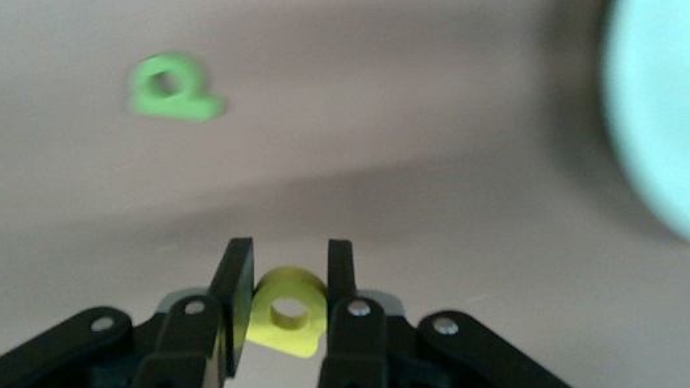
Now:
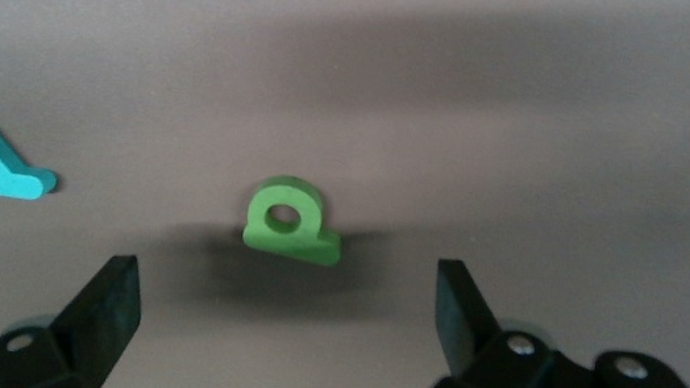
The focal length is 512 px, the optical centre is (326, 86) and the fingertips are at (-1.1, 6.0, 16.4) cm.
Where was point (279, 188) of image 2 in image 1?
[160, 59]
